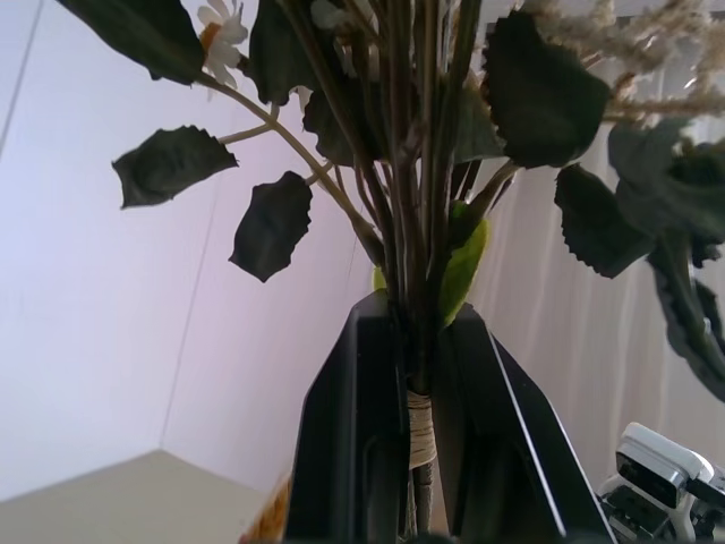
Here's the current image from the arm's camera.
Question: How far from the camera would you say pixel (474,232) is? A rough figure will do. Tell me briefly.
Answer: It's about 8 cm away.

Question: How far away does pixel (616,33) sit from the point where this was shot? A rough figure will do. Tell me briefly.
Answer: About 7 cm from the camera.

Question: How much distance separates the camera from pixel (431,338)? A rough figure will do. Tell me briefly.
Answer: The depth is 8 cm.

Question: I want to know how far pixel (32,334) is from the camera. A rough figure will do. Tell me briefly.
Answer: Pixel (32,334) sits about 64 cm away.

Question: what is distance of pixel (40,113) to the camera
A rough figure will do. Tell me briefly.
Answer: Looks like 59 cm.

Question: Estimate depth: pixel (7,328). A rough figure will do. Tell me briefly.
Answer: Roughly 61 cm from the viewpoint.

